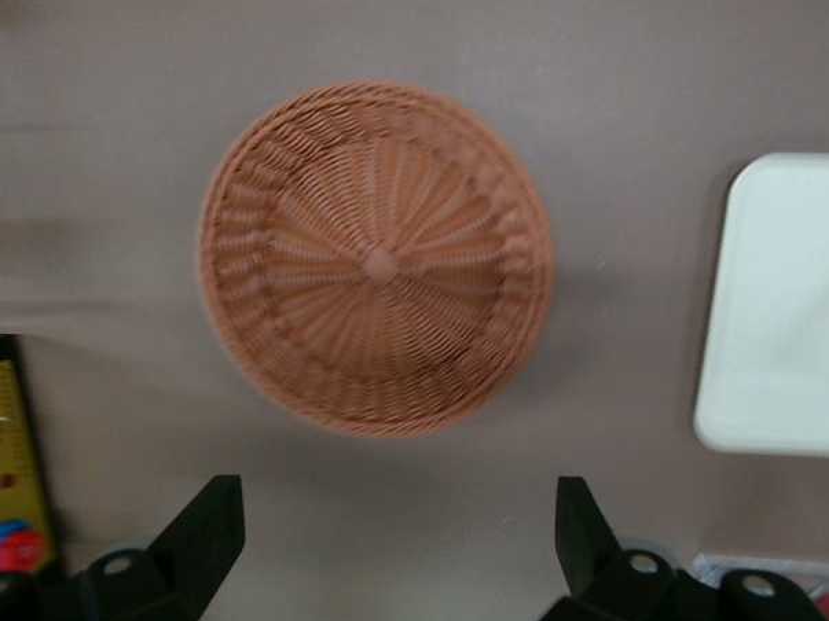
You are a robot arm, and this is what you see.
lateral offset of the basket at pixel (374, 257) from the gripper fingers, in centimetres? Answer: For the basket at pixel (374, 257): 4.8 centimetres left.
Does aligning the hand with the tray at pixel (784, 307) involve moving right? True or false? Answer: true
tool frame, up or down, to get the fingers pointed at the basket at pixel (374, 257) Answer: It's up in the gripper's frame.
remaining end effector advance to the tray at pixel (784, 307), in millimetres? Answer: The tray at pixel (784, 307): 312 millimetres.
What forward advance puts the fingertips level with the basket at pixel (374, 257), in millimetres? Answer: Still 325 millimetres.
